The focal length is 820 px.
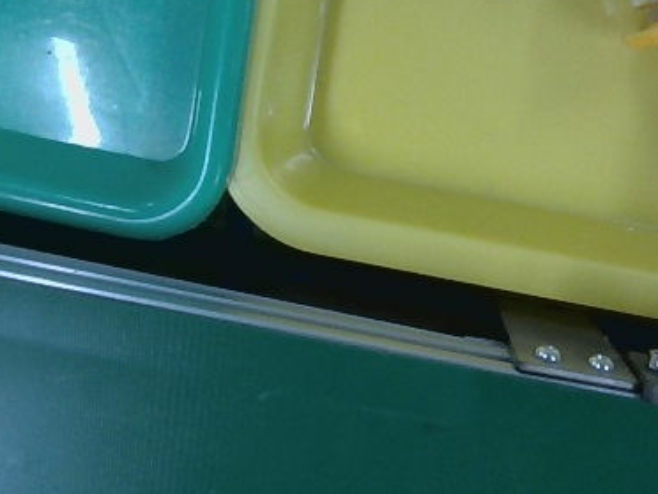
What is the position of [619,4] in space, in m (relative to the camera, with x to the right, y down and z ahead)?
(0.092, -0.077, 0.254)

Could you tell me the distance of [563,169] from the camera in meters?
0.266

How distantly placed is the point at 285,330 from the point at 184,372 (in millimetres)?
30

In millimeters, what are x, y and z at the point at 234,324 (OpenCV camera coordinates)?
(-25, 21, 222)

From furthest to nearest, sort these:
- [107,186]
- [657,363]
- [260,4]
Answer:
1. [107,186]
2. [260,4]
3. [657,363]

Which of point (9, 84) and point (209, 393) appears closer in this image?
point (209, 393)

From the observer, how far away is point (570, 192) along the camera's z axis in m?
0.268

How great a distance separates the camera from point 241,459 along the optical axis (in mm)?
231

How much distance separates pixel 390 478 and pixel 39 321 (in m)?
0.104

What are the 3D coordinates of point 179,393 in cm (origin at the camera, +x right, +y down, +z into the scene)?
(-4.1, 4.0, 22.9)

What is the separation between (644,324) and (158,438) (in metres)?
0.156

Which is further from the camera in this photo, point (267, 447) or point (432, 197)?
point (432, 197)

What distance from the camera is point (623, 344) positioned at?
0.860 feet

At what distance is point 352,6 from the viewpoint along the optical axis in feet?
0.867

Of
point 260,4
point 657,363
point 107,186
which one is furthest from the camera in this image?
point 107,186

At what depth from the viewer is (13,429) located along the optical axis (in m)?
0.238

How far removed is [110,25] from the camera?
0.273 meters

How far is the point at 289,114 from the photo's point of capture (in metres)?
0.264

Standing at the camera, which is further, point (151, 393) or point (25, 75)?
point (25, 75)

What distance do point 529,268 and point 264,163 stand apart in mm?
87

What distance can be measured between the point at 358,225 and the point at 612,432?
9.5cm

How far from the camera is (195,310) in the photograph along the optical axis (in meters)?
0.225

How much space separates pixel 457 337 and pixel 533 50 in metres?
0.098
